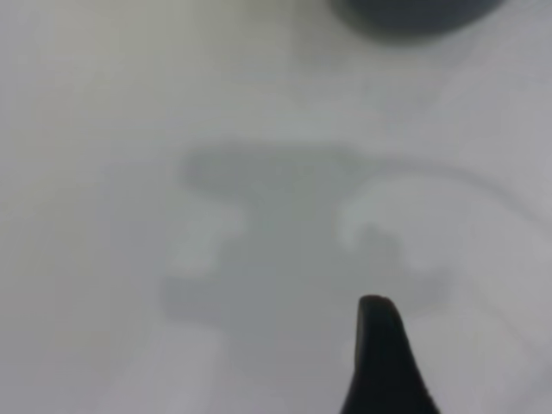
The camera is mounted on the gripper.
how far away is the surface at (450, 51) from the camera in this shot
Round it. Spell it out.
twenty-nine centimetres

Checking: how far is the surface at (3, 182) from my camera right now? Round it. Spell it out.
thirty centimetres

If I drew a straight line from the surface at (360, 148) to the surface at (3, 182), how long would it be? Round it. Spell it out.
twenty centimetres

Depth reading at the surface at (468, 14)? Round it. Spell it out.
twenty-nine centimetres

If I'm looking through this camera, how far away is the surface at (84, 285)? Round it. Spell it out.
thirty centimetres

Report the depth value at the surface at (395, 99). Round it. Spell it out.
twenty-nine centimetres

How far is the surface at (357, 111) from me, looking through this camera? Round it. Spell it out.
twenty-nine centimetres

